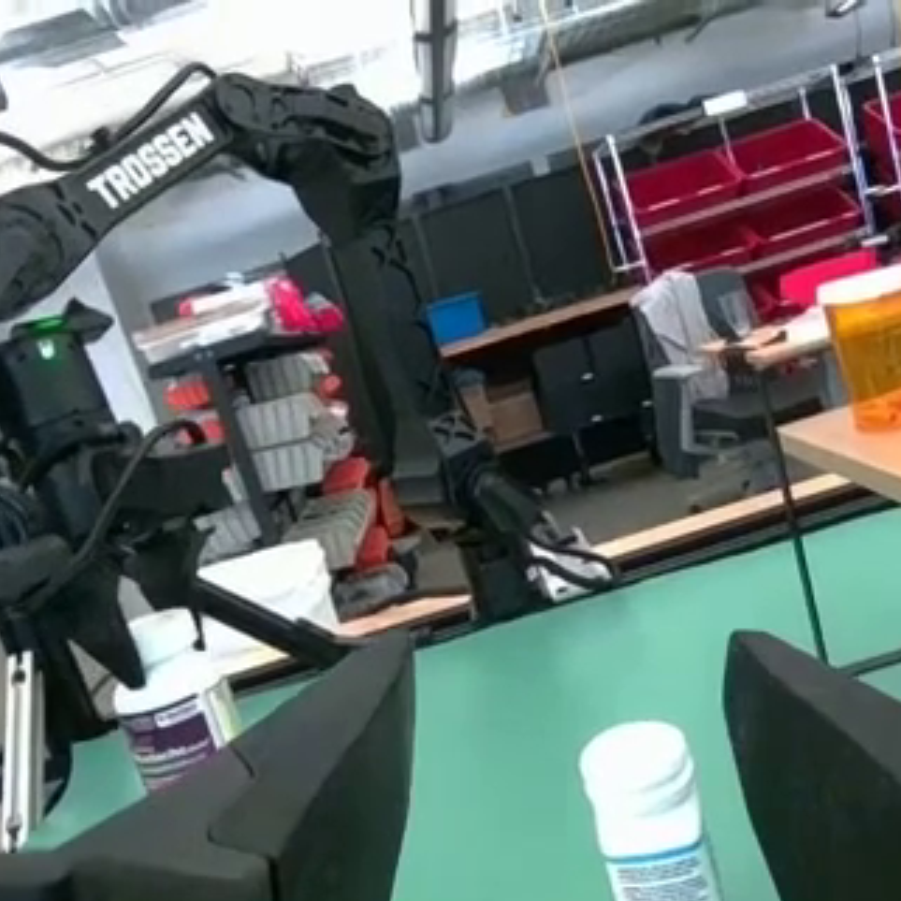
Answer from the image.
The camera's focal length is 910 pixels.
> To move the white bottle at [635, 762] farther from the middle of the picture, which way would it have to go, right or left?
right
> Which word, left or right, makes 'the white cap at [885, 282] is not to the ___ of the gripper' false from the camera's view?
right
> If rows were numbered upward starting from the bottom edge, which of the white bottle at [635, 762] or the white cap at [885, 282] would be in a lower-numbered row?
the white bottle
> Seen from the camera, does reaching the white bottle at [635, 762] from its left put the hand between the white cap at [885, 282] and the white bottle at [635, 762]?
no
